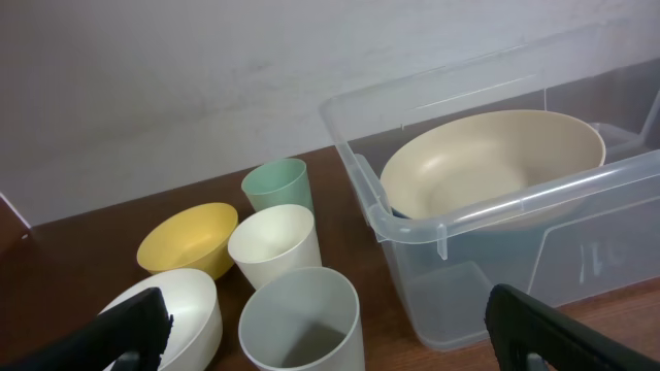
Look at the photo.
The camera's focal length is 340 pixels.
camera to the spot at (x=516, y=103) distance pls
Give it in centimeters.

42.7 centimeters

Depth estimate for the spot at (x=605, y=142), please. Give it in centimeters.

41.9 centimeters

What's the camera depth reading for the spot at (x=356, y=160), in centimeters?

24.8 centimeters

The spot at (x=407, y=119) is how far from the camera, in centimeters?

41.9 centimeters

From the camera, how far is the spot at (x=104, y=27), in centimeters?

50.3 centimeters

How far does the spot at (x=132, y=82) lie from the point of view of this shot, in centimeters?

54.0 centimeters

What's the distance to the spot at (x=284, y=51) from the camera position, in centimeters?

54.1 centimeters

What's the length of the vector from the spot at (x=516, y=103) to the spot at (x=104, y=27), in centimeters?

60.2 centimeters

